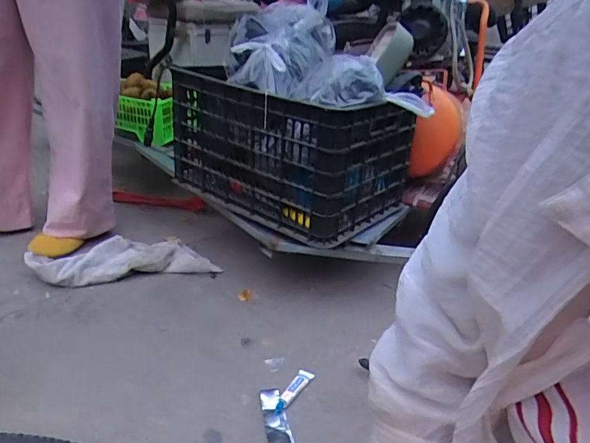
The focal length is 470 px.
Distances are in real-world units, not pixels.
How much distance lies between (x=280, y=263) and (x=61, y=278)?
1.613 ft

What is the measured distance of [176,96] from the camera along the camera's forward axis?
1.038m

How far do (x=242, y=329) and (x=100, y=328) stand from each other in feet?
0.877

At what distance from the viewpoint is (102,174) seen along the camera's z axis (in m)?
1.126

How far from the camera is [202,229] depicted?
1.292 metres

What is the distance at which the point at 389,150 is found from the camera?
98.9 cm

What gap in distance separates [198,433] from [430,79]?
0.936m

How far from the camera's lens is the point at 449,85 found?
1251 mm

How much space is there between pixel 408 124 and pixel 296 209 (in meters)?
0.322

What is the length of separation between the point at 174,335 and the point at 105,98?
1.898 feet

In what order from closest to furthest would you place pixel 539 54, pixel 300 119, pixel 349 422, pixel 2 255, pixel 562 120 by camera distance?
pixel 562 120 → pixel 539 54 → pixel 349 422 → pixel 300 119 → pixel 2 255

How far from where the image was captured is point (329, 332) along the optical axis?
938 millimetres

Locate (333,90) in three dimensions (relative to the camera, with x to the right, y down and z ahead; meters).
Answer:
(0.070, -0.239, 0.853)

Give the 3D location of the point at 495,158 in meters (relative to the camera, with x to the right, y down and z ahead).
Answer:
(0.115, -0.036, 0.269)

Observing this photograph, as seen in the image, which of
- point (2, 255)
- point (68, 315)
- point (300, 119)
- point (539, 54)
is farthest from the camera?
point (2, 255)

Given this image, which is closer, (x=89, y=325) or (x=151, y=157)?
(x=89, y=325)

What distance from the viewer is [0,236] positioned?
1193mm

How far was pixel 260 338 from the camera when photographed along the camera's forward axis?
0.890m

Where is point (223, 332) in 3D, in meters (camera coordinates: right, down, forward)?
(-0.137, 0.212, 0.894)

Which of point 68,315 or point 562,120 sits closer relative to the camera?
point 562,120

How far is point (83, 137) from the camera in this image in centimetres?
104.1

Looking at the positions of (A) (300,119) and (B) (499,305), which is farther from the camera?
(A) (300,119)

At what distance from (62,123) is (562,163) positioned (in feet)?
3.363
